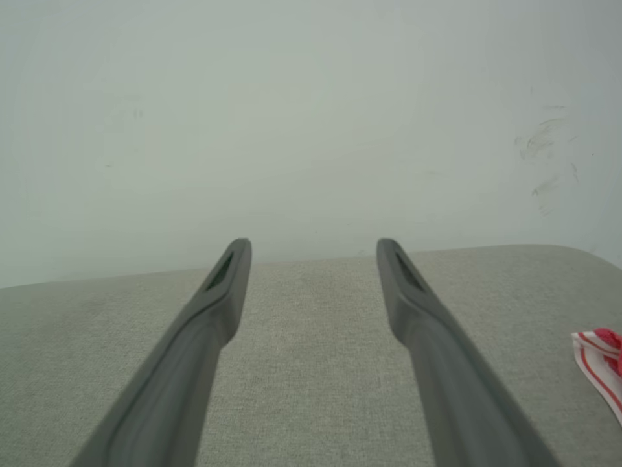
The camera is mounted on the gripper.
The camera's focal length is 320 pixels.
Is the camera more than 50 cm away from the point at (x=541, y=373)?
Answer:
no
How far into the scene is the white striped hem seen at (x=599, y=375), counting from the camera, in cm?
Answer:
approximately 24.0 cm
Report the depth value at the point at (x=319, y=158). In cm, please.
Answer:
approximately 61.0 cm
Could you estimate how far the point at (x=149, y=339) is from the camera, in cm?
Answer:
approximately 35.0 cm
Is the point at (x=151, y=281) less than 30 cm from the camera?
Answer:
no
Estimate depth: the point at (x=187, y=49). In cm, please.
Answer:
approximately 55.9 cm
